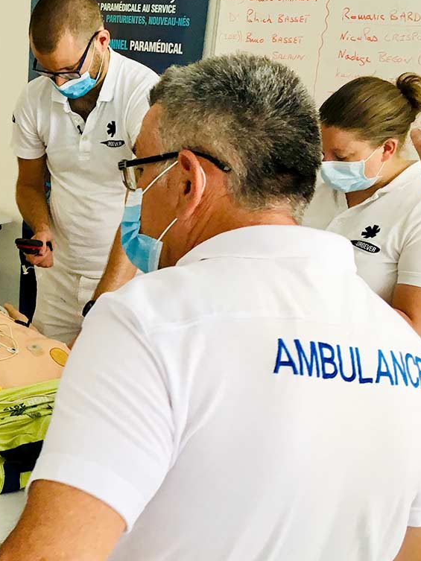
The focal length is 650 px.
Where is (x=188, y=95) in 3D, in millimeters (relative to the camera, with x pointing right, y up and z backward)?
(-29, 248, -873)

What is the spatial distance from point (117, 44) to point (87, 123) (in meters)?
1.02

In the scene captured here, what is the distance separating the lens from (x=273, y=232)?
79 centimetres

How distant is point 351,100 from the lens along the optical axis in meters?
1.78

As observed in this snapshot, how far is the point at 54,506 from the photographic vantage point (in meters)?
0.62

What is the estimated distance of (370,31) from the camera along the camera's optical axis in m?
2.36

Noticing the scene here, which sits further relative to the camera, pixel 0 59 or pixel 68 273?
pixel 0 59

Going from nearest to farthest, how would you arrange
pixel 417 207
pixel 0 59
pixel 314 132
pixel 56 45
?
pixel 314 132, pixel 417 207, pixel 56 45, pixel 0 59

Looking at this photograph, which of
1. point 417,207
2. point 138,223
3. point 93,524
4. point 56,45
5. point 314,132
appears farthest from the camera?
point 56,45

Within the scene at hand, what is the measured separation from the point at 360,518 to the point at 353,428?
0.13 m

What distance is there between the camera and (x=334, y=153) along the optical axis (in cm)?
182

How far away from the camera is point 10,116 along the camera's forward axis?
3671mm

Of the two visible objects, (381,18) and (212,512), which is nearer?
(212,512)

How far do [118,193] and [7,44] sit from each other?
5.47 ft

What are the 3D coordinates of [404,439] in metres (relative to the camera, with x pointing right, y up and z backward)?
(0.23, -0.19, -0.76)

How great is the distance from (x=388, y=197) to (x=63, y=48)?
114 cm

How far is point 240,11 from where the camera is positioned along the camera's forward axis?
268 cm

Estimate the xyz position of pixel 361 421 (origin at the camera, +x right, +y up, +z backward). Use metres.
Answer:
(0.17, -0.16, -0.73)

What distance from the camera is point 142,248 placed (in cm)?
106

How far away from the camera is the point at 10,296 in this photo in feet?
13.0

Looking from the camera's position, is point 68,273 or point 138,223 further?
point 68,273

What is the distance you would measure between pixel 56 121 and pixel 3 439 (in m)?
1.32

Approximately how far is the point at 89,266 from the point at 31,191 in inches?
15.2
